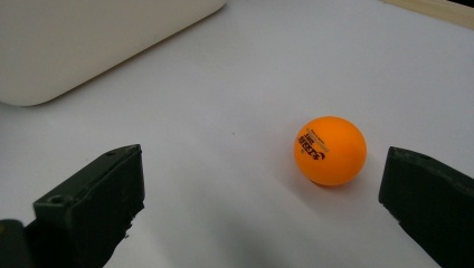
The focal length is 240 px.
To grasp the orange ball @ column 331, row 150, the gripper must open about 4 centimetres.
